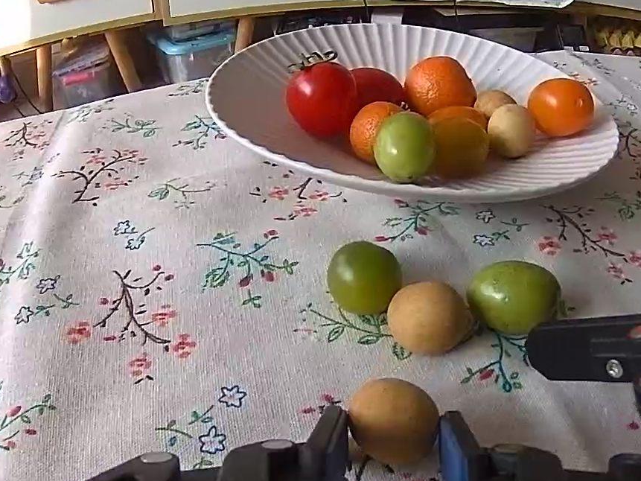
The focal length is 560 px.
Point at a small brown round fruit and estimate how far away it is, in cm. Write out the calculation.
Pixel: (394, 421)
Opposite edges: (390, 378), (399, 466)
Size in the image = sqrt((399 - 390)**2 + (466 - 378)**2) = 88 px
True size ~ 2.5 cm
Depth = focal length * true size / size in the image = 560 * 2.5 / 88 = 15.9 cm
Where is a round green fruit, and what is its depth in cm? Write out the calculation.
Pixel: (365, 278)
Opposite edges: (327, 264), (395, 293)
Size in the image = sqrt((395 - 327)**2 + (293 - 264)**2) = 74 px
True size ~ 2.7 cm
Depth = focal length * true size / size in the image = 560 * 2.7 / 74 = 20.4 cm
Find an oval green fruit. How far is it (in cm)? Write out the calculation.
Pixel: (514, 296)
Opposite edges: (477, 318), (551, 273)
Size in the image = sqrt((551 - 477)**2 + (318 - 273)**2) = 87 px
True size ~ 3.1 cm
Depth = focal length * true size / size in the image = 560 * 3.1 / 87 = 20.0 cm
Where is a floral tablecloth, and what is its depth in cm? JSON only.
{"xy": [112, 263], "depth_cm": 22.0}
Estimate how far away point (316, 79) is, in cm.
24.6
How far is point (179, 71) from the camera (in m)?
1.063
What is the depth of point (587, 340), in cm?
14.2
